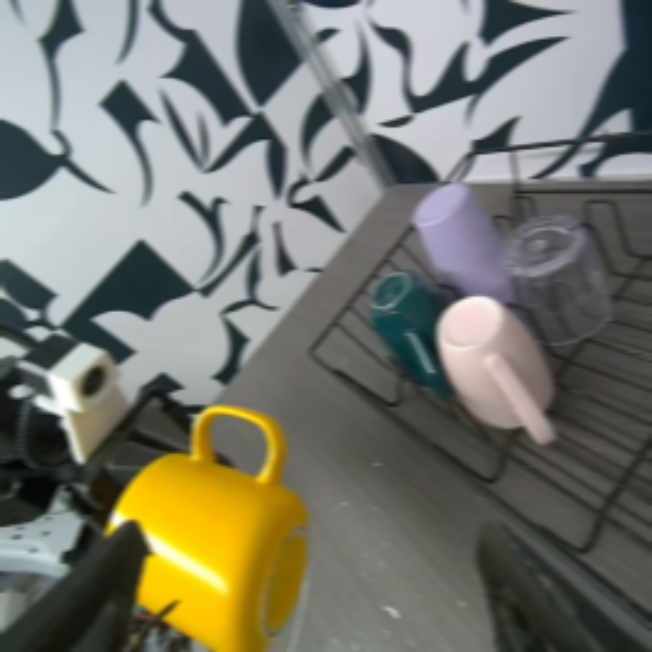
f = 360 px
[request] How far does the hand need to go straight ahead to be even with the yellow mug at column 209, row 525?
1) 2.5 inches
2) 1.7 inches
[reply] 1) 2.5 inches
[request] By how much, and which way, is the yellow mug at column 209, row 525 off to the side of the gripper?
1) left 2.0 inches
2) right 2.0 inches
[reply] 1) left 2.0 inches
